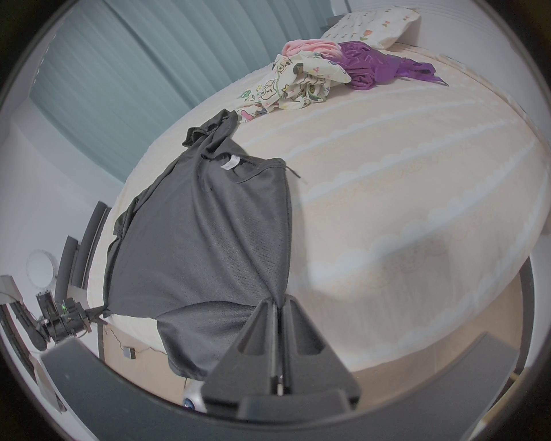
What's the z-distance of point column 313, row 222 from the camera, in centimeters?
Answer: 13.4 centimeters
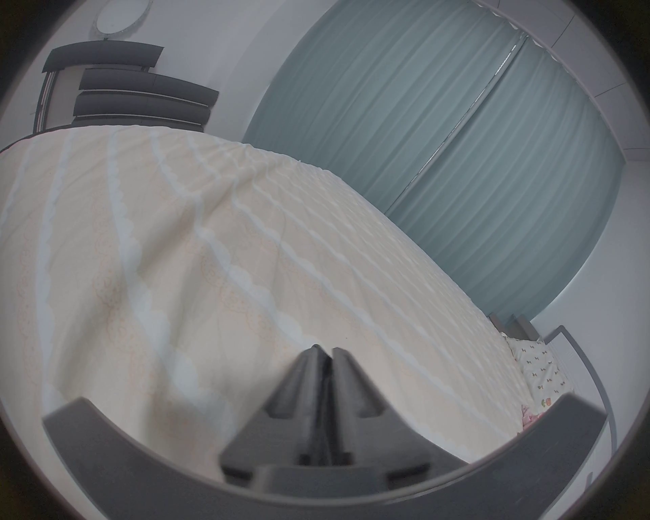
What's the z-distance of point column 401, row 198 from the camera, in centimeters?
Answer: 116.7 centimeters
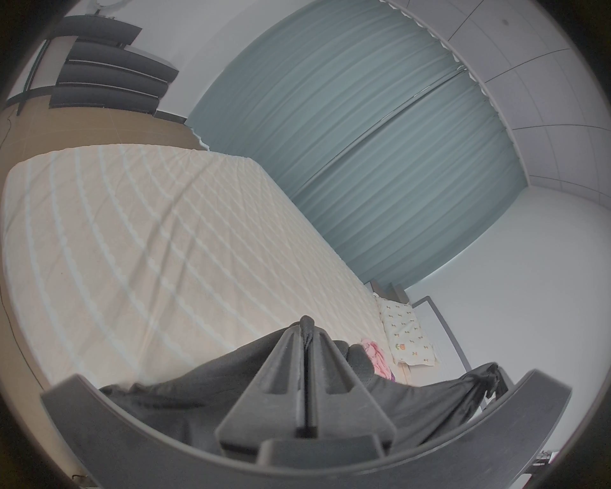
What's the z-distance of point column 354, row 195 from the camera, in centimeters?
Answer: 151.3 centimeters
